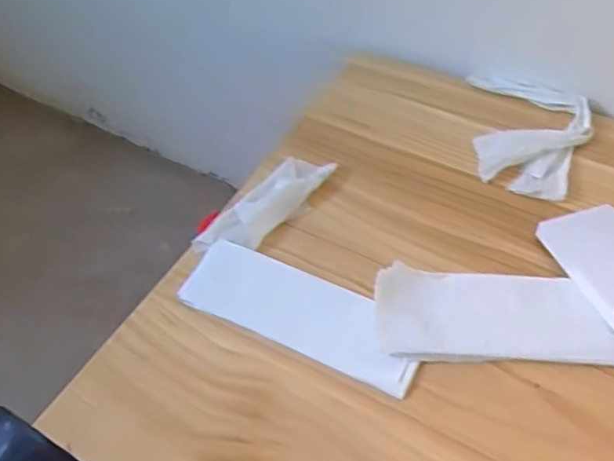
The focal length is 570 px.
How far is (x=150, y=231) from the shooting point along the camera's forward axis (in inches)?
62.31

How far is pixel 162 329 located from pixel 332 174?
0.271m

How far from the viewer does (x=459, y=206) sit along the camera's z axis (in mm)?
655

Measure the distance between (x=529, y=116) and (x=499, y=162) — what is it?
0.124 metres

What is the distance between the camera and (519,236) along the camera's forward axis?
0.617 metres

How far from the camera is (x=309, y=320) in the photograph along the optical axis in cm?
57.3

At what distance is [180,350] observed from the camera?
1.843 feet

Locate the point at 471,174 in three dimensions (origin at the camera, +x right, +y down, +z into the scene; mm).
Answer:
(197, -66, 680)

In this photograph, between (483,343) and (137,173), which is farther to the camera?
(137,173)

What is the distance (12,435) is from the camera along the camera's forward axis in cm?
52.5

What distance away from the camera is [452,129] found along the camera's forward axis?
728 mm

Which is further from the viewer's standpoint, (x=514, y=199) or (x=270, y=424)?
(x=514, y=199)

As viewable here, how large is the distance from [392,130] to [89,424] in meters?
0.485

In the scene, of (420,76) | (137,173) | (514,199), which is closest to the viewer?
(514,199)

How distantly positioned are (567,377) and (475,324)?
9.2 cm

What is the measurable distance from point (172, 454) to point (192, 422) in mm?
32

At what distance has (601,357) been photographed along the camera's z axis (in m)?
0.515

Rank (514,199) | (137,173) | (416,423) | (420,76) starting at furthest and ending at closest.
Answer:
(137,173)
(420,76)
(514,199)
(416,423)

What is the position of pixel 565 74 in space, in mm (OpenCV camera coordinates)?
(340, -205, 754)

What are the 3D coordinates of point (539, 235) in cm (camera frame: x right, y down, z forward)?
(24.8, 0.5, 60.6)

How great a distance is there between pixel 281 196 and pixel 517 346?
0.306 m

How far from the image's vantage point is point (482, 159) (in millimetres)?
676

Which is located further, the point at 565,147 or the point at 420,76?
the point at 420,76
